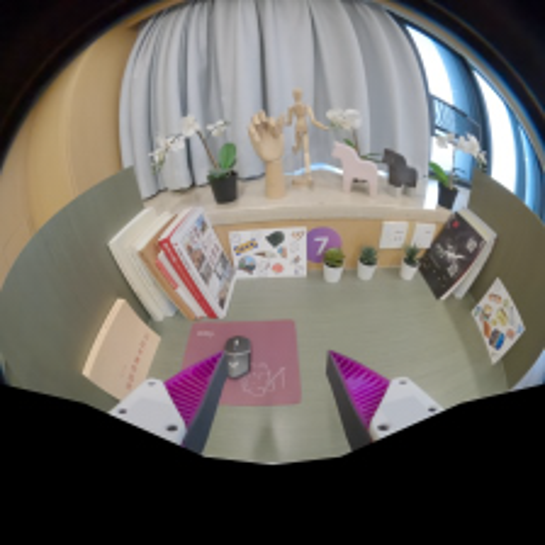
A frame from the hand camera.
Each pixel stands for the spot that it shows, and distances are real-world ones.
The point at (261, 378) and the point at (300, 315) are 19.0 centimetres apart.
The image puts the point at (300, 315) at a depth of 52.2 centimetres.
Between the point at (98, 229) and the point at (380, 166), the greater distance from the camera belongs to the point at (380, 166).
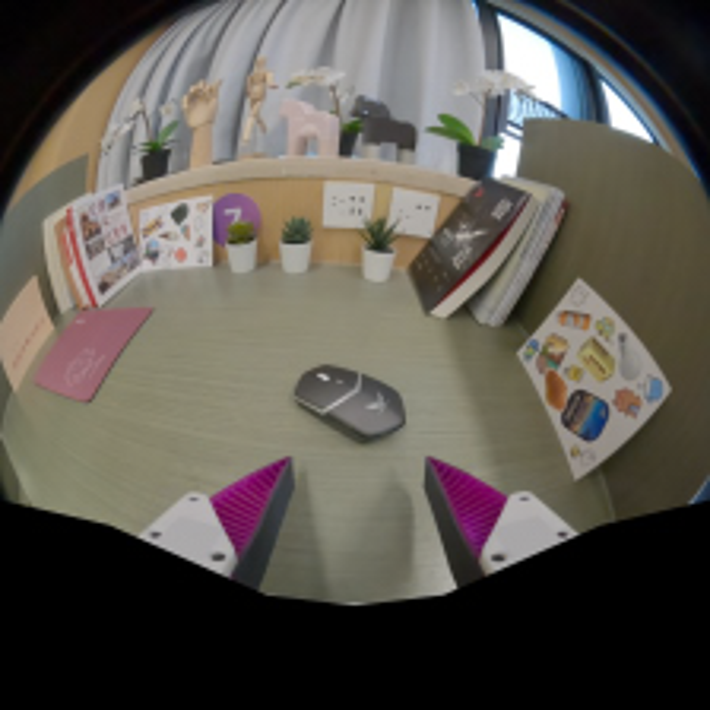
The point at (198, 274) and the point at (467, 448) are 53.8 centimetres apart.
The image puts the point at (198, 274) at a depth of 47.0 centimetres.
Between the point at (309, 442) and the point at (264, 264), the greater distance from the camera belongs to the point at (264, 264).
